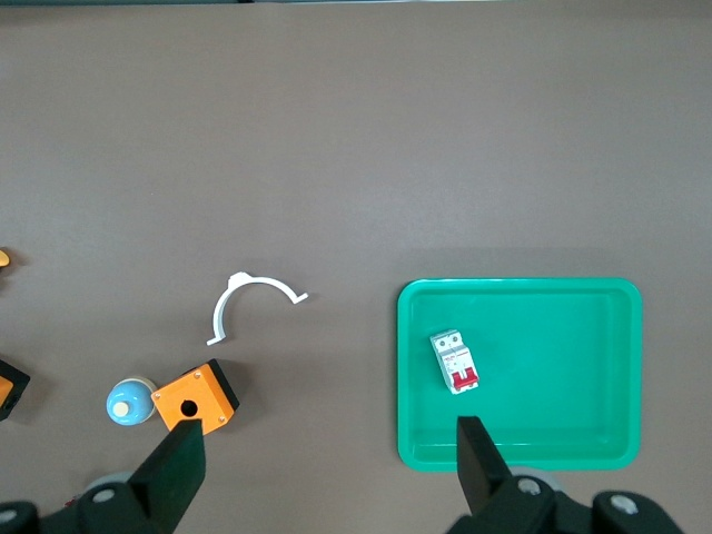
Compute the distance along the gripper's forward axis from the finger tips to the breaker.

Approx. 36.5 cm.

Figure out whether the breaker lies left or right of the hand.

Right.

